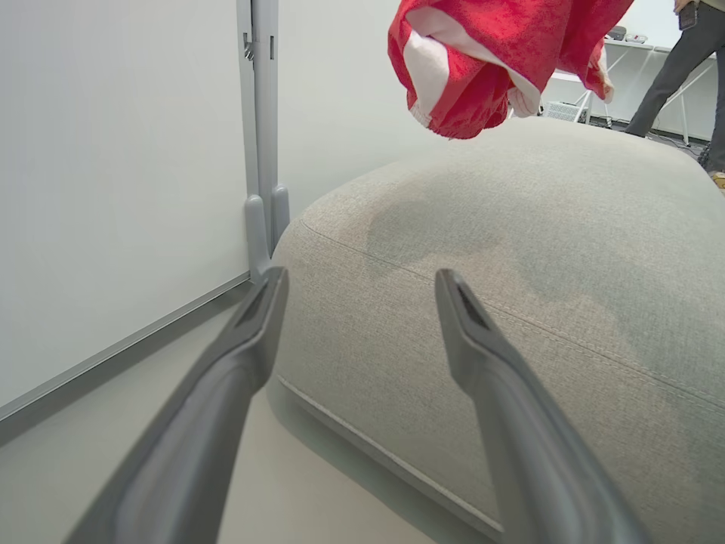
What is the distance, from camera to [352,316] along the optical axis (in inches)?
14.65

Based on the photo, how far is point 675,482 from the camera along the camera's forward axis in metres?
0.261

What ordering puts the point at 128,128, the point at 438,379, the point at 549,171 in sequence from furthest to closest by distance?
the point at 549,171 > the point at 128,128 > the point at 438,379

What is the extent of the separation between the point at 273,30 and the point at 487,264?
0.532 m

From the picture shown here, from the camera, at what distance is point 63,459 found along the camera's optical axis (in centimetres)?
46.6

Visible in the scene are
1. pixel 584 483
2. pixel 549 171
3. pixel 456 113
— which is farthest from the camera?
pixel 549 171

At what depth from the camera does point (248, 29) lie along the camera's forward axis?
21.61 inches

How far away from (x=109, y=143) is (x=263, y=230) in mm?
316

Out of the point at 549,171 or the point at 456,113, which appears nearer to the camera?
the point at 456,113

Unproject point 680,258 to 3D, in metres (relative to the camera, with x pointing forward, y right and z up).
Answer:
(0.358, 0.312, 0.013)

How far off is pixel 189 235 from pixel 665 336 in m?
0.619

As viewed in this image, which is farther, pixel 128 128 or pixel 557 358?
pixel 128 128

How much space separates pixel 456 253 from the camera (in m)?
0.355

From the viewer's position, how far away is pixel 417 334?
0.340 m

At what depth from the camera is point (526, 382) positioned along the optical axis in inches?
2.91

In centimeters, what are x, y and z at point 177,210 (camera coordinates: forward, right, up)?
(56.1, -28.8, 9.7)

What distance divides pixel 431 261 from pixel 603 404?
17.5 cm

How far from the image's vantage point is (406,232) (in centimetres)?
38.1

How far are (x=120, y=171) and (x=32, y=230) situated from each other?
0.124 meters

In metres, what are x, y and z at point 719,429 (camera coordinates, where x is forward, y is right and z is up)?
(0.253, 0.250, -0.111)

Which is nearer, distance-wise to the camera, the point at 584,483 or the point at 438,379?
the point at 584,483

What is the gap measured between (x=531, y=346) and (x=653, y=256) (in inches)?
6.75

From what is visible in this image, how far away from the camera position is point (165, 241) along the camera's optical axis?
56.3 cm
